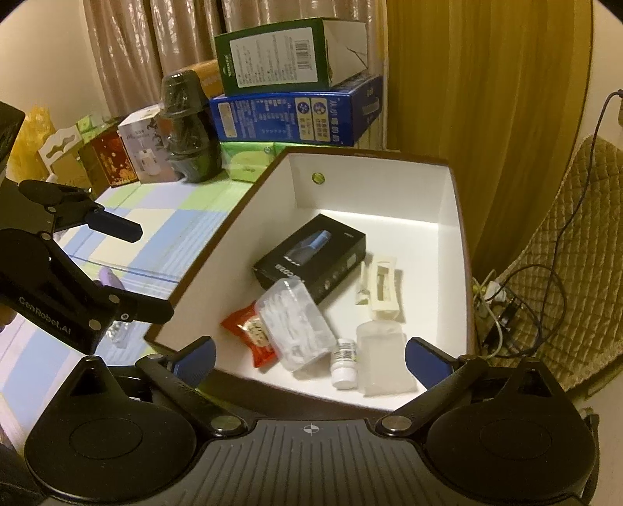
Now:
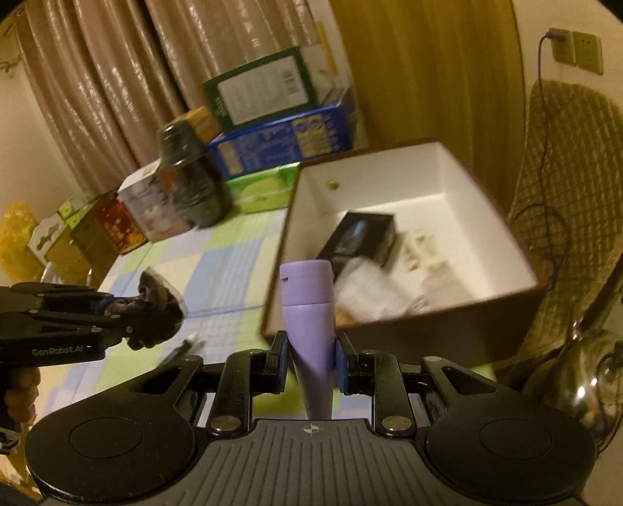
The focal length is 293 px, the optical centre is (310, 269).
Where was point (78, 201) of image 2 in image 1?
[97, 118]
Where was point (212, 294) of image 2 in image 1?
[166, 257]
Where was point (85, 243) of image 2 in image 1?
[89, 163]
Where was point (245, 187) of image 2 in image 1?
[236, 153]
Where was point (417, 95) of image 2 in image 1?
[455, 106]
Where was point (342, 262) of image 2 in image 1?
[282, 273]
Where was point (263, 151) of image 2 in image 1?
[260, 122]
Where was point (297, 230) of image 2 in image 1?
[247, 224]
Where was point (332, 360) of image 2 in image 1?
hidden
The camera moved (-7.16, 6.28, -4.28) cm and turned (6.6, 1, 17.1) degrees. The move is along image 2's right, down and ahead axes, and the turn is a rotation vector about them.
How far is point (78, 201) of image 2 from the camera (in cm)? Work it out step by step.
Match in image 1: (97, 118)
Lens distortion: too large to triangulate
Estimated depth ≈ 121.1 cm
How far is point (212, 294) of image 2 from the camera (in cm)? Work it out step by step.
Match in image 1: (166, 257)
Lens distortion: too large to triangulate
Estimated depth ≈ 49.2 cm
